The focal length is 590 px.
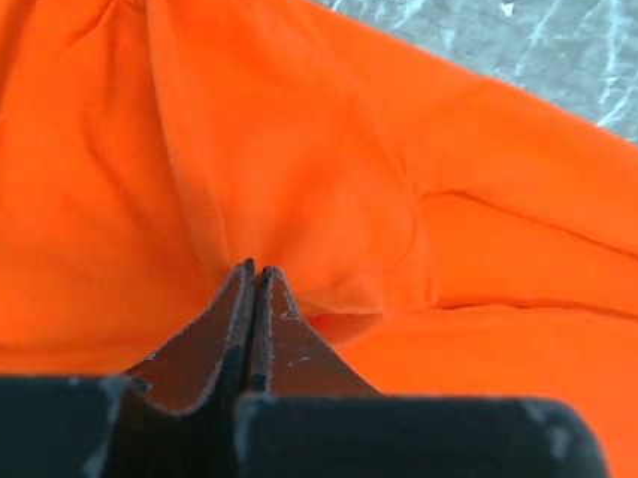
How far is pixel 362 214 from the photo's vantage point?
0.28 meters

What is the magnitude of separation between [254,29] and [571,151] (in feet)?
0.67

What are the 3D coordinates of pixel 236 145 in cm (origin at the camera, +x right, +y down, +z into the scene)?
(-3.6, -4.0, 24.9)

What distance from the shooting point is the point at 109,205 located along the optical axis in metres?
0.24

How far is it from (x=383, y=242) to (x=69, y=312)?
0.14m

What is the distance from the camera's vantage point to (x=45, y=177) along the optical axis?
232 millimetres

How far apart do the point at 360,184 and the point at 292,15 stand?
8.3cm

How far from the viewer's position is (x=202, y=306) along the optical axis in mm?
265

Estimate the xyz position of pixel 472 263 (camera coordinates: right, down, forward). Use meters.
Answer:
(0.090, 0.014, 0.349)

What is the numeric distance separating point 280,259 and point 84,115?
10.3 cm

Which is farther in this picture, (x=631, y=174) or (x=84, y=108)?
(x=631, y=174)

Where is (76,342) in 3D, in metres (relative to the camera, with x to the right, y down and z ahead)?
(-0.103, 0.044, 0.246)

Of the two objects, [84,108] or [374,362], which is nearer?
[84,108]

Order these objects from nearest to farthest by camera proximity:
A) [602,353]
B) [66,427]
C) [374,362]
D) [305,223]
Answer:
[66,427] < [305,223] < [374,362] < [602,353]

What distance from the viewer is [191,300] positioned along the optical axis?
0.26m

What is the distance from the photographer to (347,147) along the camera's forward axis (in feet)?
0.90

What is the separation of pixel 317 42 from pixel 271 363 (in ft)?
0.68

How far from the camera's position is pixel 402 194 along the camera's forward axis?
0.29m

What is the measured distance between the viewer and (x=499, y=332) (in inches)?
14.28

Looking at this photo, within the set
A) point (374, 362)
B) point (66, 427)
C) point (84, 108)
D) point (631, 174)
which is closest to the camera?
point (66, 427)

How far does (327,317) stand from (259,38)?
5.11 inches

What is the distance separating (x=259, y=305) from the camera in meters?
0.12

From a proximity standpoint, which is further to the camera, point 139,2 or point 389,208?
point 389,208
